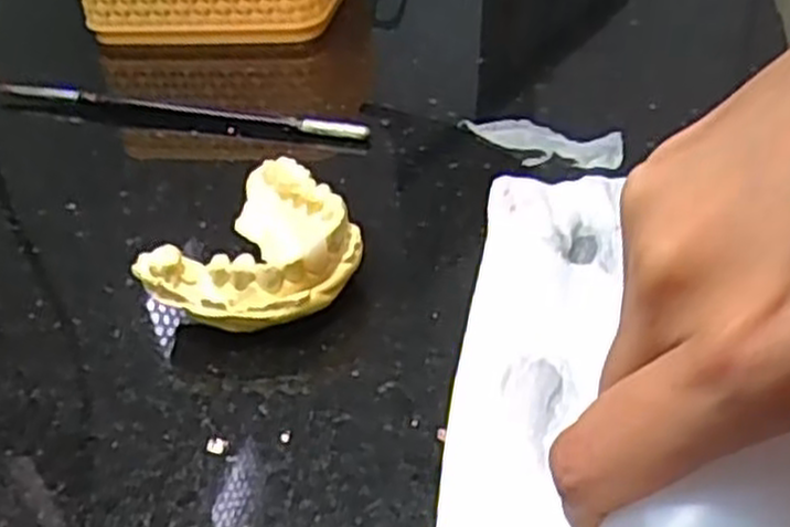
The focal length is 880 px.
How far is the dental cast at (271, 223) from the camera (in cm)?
27.5
